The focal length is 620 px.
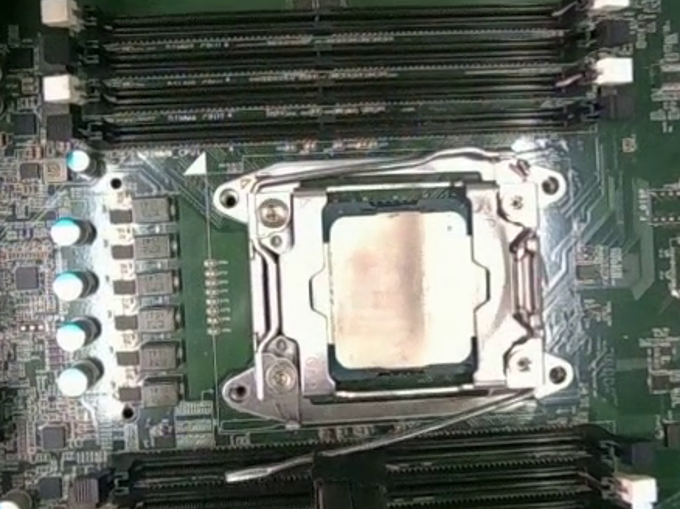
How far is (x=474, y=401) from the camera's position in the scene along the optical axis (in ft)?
0.602

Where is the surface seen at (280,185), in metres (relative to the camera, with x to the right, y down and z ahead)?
(-0.017, -0.020, 0.177)

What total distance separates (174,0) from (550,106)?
11.4 centimetres

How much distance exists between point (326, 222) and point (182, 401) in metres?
0.067

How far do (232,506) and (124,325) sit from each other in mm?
61

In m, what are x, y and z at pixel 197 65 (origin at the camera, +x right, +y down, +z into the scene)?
(-0.041, -0.054, 0.174)

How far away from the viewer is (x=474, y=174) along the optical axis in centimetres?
18.0

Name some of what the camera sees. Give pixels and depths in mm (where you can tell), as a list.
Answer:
- cpu (412,290): 176 mm
- thin wire lever (270,467)

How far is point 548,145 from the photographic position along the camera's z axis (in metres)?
0.186

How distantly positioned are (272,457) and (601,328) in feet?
0.347

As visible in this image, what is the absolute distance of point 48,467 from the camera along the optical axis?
174 millimetres

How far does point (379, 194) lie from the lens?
17.7cm

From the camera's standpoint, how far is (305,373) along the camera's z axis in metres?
0.175

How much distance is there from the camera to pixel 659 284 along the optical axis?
0.627 ft

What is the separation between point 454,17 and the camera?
181mm
